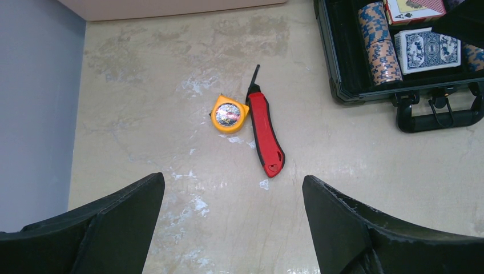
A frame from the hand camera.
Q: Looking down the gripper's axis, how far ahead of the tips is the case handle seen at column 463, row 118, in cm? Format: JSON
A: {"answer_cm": 19.5}
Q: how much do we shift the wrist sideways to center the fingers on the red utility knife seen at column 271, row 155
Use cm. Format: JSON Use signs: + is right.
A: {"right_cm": 4.9}
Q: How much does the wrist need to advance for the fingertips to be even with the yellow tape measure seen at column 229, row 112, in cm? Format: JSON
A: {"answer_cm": 22.2}
